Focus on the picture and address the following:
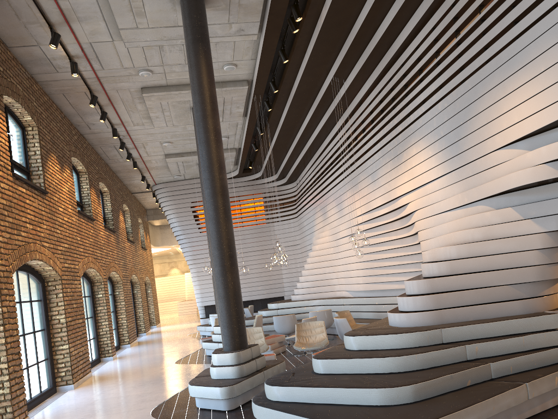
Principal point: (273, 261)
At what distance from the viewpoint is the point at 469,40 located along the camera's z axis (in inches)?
240

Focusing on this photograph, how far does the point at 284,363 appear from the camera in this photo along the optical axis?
765 cm

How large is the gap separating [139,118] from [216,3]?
17.7 feet

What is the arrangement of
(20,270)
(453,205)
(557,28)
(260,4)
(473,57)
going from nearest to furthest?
1. (557,28)
2. (473,57)
3. (453,205)
4. (260,4)
5. (20,270)

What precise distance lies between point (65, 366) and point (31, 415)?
1.90 metres

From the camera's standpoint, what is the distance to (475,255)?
5.80 metres

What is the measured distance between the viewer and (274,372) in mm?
7326

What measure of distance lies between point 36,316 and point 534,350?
8.22 m

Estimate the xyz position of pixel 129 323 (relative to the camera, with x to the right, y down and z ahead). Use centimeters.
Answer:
(-494, 212, 1655)

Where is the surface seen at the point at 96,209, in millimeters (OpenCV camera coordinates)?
(-5004, -1460, 13564)

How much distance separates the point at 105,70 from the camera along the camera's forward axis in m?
9.43

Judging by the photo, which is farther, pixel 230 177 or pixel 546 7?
pixel 230 177

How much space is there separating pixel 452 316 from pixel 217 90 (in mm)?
7671

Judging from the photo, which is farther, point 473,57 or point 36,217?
point 36,217

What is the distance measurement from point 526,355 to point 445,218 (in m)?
2.75

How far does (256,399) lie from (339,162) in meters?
8.80

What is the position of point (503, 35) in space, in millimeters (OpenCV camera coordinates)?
(2693, -2643, 5630)

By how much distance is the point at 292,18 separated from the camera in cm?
801

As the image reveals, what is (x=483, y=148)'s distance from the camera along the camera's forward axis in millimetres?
6111

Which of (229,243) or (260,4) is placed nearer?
(229,243)

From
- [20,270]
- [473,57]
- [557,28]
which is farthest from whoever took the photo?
[20,270]

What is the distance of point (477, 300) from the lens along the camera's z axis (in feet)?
18.1

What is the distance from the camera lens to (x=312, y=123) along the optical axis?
12.6 m
